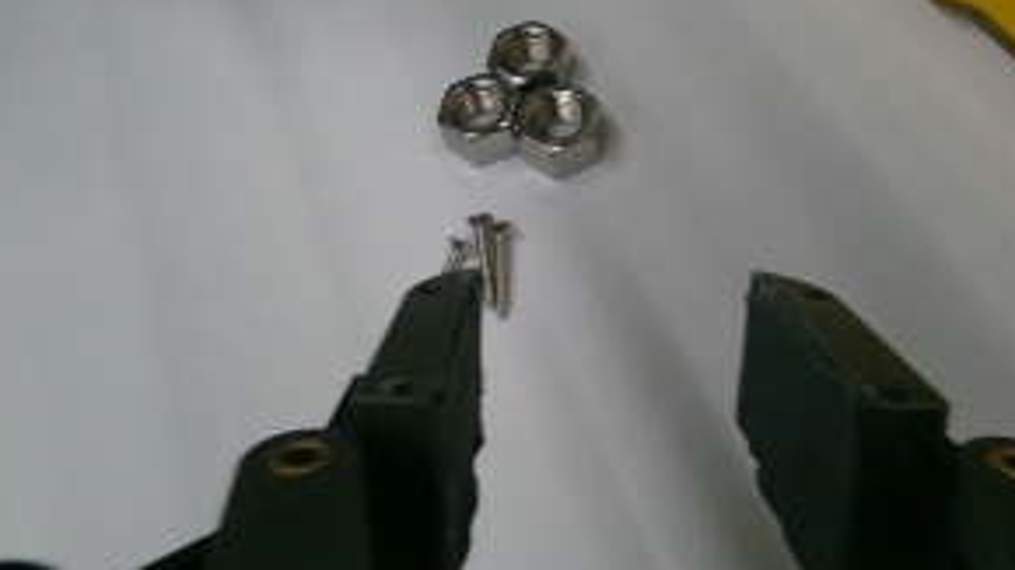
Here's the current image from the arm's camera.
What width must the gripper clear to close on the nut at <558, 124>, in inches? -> about 0.8 in
